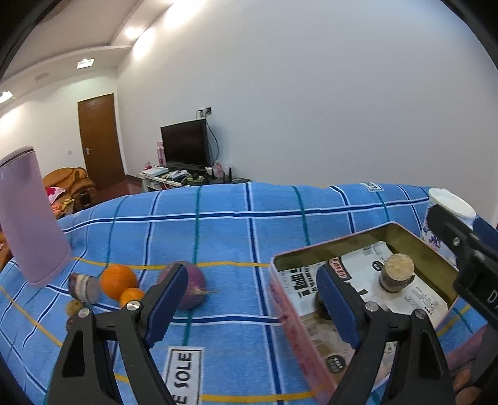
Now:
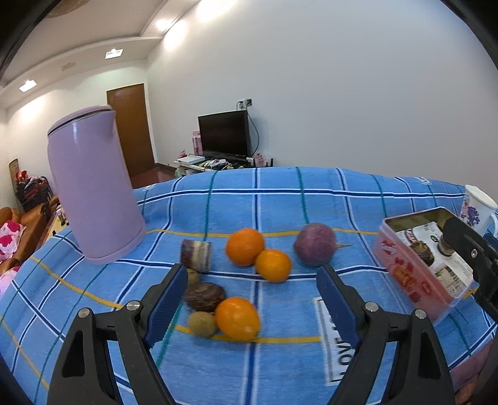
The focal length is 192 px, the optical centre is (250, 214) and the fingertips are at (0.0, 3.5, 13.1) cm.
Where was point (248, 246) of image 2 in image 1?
[116, 282]
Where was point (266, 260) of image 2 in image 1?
[123, 300]
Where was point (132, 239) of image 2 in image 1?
[57, 265]
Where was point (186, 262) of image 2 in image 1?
[73, 293]
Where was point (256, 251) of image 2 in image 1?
[120, 289]
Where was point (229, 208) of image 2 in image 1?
[126, 238]
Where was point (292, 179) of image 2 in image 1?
[189, 202]
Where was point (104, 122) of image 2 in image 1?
[21, 166]
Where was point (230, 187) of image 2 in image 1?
[130, 214]
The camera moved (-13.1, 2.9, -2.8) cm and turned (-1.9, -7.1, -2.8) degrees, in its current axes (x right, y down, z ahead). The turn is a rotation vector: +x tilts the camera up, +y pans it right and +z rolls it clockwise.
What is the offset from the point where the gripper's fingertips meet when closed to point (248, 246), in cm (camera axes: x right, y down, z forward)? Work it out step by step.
Same point in image 1: (116, 282)
Lens distortion: too large to triangulate
Depth by eye ≈ 20.9 cm
Right of the camera = (x − centre x) × depth ÷ focal length = (248 − 250) × 20.9 ÷ 192 = -0.2 cm
Down from the camera = (y − centre y) × depth ÷ focal length = (246 − 214) × 20.9 ÷ 192 = 3.5 cm
From the fingertips = (right, down, depth) − fingertips = (-0.2, 3.5, 20.9) − (0.0, 3.5, 13.1) = (-0.2, 0.0, 7.8) cm
Between the fingers? no
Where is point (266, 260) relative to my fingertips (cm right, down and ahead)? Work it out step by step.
Same point in image 1: (123, 300)
Lens distortion: too large to triangulate
Depth by eye ≈ 19.5 cm
Right of the camera = (x − centre x) × depth ÷ focal length = (266 − 250) × 19.5 ÷ 192 = 1.6 cm
Down from the camera = (y − centre y) × depth ÷ focal length = (260 − 214) × 19.5 ÷ 192 = 4.7 cm
From the fingertips = (right, down, depth) − fingertips = (1.6, 4.7, 19.5) − (0.0, 3.5, 13.1) = (1.6, 1.2, 6.4) cm
Between the fingers? no
